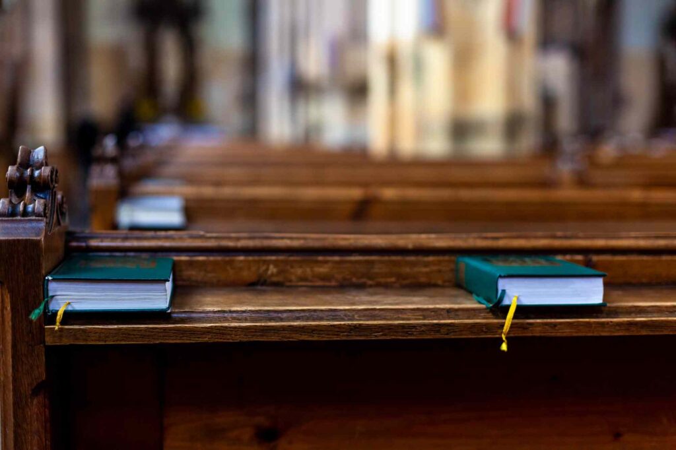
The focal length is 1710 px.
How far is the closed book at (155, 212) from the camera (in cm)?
251.0
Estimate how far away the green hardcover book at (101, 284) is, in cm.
178.0
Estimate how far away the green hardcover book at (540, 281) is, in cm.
183.7
